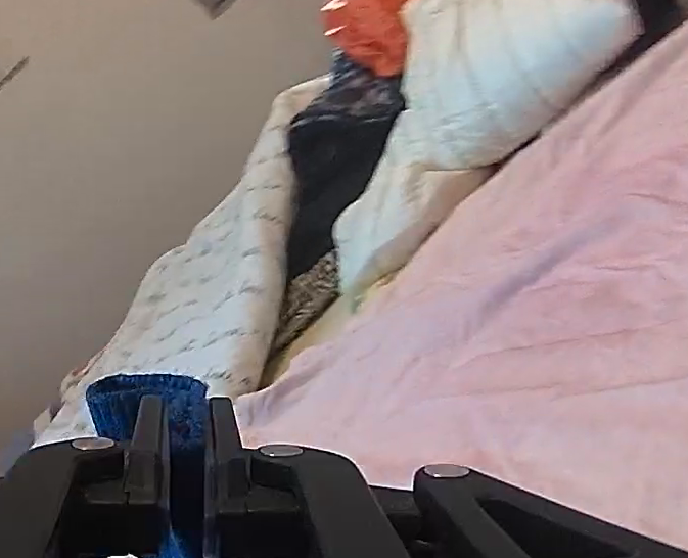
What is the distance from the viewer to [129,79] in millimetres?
2084

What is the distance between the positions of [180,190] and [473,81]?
1.465 metres

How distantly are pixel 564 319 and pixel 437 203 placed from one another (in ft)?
1.076

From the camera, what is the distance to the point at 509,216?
757 millimetres

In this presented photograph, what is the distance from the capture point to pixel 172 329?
1201 millimetres

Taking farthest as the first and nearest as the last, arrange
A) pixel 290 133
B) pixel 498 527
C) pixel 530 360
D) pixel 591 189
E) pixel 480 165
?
pixel 290 133 > pixel 480 165 > pixel 591 189 > pixel 530 360 > pixel 498 527

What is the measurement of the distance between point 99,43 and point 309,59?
636 millimetres

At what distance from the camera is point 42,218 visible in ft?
6.699

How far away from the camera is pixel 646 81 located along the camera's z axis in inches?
28.09

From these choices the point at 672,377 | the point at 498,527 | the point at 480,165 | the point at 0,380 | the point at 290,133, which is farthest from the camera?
the point at 0,380

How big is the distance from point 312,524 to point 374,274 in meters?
0.834

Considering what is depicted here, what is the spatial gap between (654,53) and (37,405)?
6.320 ft

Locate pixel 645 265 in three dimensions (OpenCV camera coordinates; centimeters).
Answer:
(22.6, -0.8, 53.6)

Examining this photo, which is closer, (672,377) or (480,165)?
(672,377)

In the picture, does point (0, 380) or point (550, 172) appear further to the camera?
point (0, 380)

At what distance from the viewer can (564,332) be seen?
0.553 meters

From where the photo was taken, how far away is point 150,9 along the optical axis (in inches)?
81.97

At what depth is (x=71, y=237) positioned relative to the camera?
2076mm

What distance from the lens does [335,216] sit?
109.9cm

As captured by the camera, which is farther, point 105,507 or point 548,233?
point 548,233

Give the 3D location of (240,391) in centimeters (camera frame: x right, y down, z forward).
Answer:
(-12.3, 13.7, 91.3)

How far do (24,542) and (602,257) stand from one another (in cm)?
57.1

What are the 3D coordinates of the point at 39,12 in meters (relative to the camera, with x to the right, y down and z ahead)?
(-0.857, -0.771, 1.969)
